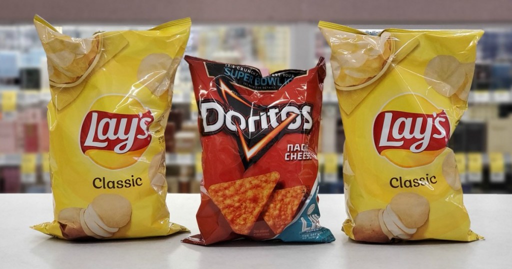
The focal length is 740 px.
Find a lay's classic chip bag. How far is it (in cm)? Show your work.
Location: (110, 129)
Opposite edges: (103, 237), (116, 31)
Size in pixels = sqrt((116 - 103)^2 + (237 - 31)^2) = 206 px
True size ≈ 31.2 cm
Distance from the camera = focal length * true size / size in pixels = 740 * 31.2 / 206 = 112.1 cm
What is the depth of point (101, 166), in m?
1.11
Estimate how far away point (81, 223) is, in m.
1.11
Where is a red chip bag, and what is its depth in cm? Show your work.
Location: (258, 153)
Opposite edges: (252, 67), (264, 239)
Size in pixels = sqrt((264 - 252)^2 + (239 - 67)^2) = 172 px
True size ≈ 25.9 cm
Distance from the camera = focal length * true size / size in pixels = 740 * 25.9 / 172 = 111.4 cm
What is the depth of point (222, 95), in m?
1.13
